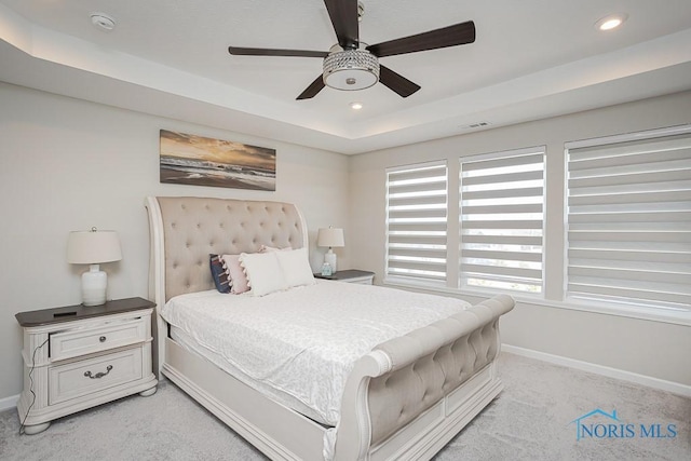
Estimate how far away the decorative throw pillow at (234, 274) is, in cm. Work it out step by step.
Opposite edges: (228, 254), (241, 293)
Physical size ≈ 37.5 cm
Size in pixels = sqrt((241 - 228)^2 + (293 - 254)^2) = 41 px
Focal length ≈ 350 px
Depth = focal length * physical size / size in pixels = 350 * 37.5 / 41 = 320.1 cm
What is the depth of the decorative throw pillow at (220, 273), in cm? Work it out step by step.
Opposite edges: (213, 254), (225, 293)
Physical size ≈ 37.5 cm
Size in pixels = sqrt((225 - 213)^2 + (293 - 254)^2) = 41 px
Depth = focal length * physical size / size in pixels = 350 * 37.5 / 41 = 320.1 cm
